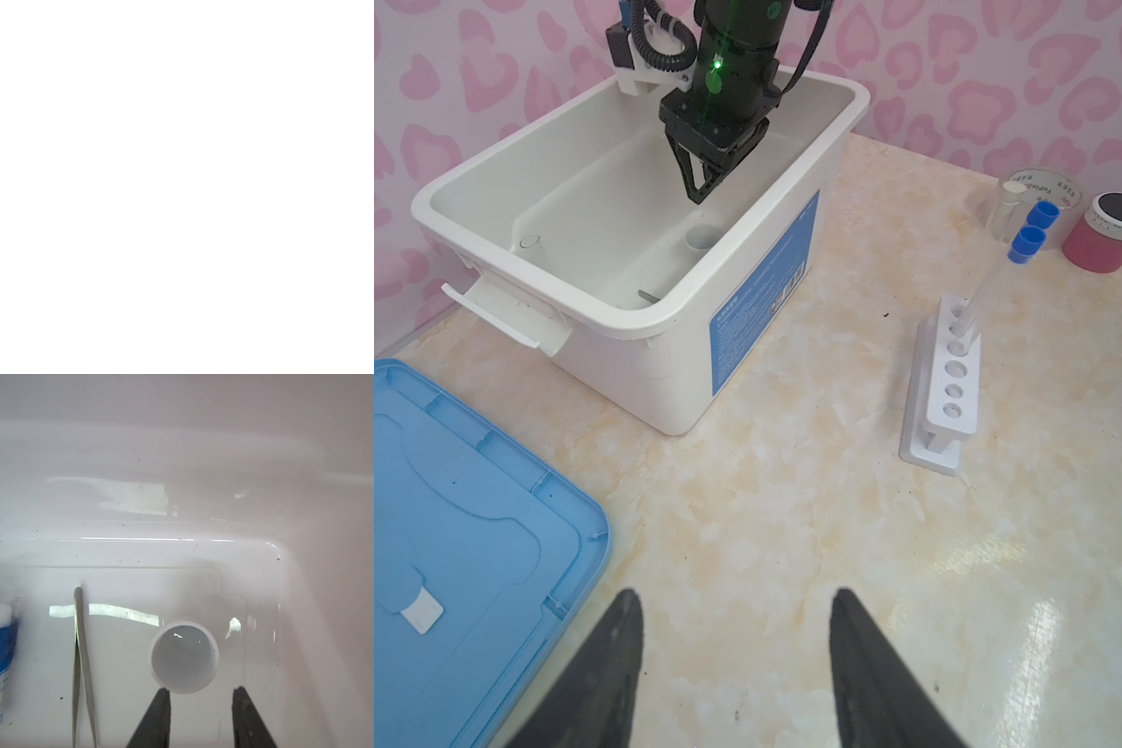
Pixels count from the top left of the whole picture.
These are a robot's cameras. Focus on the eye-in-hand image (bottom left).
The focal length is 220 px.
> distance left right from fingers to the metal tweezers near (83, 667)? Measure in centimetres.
left: 9 centimetres
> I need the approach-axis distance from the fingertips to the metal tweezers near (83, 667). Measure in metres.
0.07 metres
